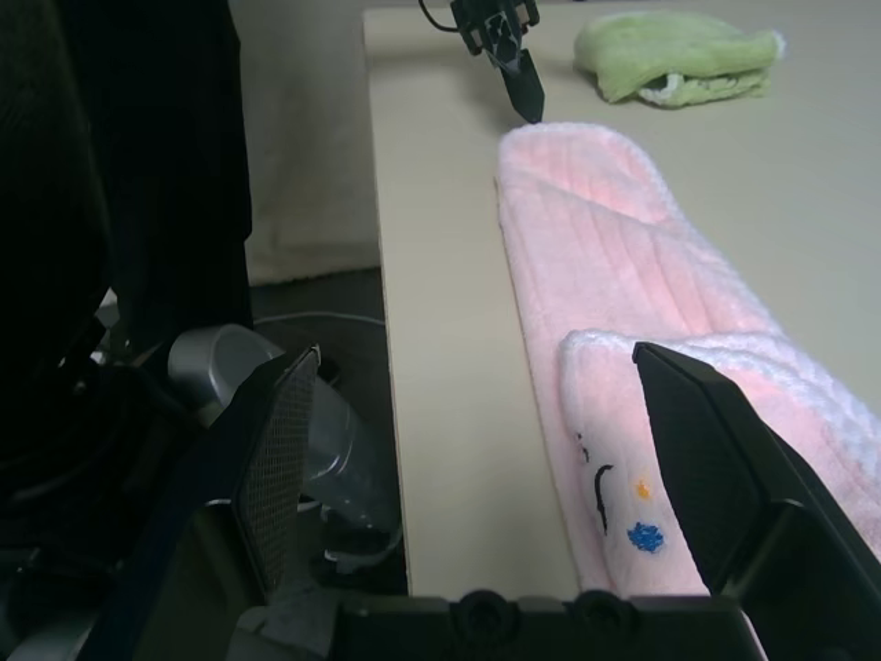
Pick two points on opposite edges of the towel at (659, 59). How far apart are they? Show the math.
Real size: about 15.8 cm
Edges: (576, 59), (778, 59)
Size in pixels = 778 - 576 = 202 px
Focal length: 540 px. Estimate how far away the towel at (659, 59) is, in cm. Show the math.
Depth = focal length * real size / size in pixels = 540 * 15.8 / 202 = 42.2 cm
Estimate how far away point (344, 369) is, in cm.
111.0
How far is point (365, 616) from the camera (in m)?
0.064
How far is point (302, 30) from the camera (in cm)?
95.4
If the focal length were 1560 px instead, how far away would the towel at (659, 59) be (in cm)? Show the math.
Depth = focal length * real size / size in pixels = 1560 * 15.8 / 202 = 122.0 cm
